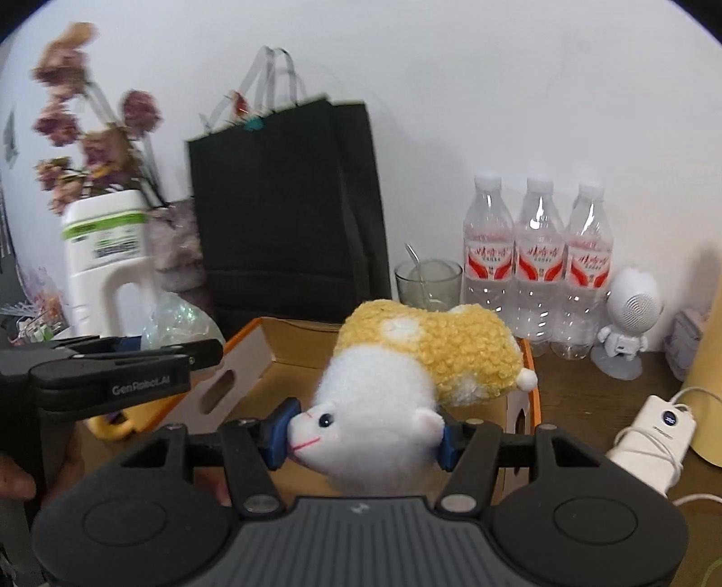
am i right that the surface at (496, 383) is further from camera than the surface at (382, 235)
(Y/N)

N

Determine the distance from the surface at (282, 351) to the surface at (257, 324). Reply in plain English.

My estimate is 50mm.

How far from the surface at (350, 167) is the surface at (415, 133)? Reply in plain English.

108mm

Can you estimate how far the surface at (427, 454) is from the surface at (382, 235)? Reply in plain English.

I'd say 378mm.

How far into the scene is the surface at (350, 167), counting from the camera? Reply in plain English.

Approximately 341mm.

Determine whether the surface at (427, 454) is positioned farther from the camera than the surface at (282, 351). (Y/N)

N

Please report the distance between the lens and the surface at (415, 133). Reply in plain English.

Close to 370mm.

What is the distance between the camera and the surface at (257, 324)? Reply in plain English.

Roughly 425mm from the viewpoint.

